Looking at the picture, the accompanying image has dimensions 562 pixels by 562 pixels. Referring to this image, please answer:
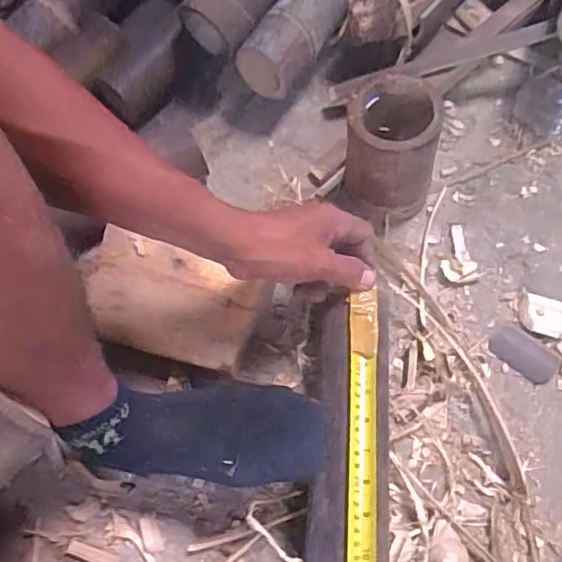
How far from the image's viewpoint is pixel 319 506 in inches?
16.95

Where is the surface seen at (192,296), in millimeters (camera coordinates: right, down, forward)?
(-83, 20, 564)

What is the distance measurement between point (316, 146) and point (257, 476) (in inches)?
15.01

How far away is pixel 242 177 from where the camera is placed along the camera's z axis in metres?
0.65

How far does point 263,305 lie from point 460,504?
0.850 feet

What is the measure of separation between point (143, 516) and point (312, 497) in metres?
0.18

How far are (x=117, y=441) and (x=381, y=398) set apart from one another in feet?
0.71

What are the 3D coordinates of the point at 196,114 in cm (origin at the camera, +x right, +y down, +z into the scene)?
(-9.1, -17.5, 68.6)

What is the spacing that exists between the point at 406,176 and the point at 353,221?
84 mm

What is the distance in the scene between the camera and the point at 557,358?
556 millimetres

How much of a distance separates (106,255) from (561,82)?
0.53 metres

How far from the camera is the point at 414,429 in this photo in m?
0.54

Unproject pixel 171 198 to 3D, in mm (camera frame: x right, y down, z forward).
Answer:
(-74, -52, 422)

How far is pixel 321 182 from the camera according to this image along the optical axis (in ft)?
2.15

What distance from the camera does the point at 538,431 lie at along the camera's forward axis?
0.53 m

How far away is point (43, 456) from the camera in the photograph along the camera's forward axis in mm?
541

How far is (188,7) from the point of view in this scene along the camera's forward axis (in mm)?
632

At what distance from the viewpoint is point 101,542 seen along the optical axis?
0.51 metres
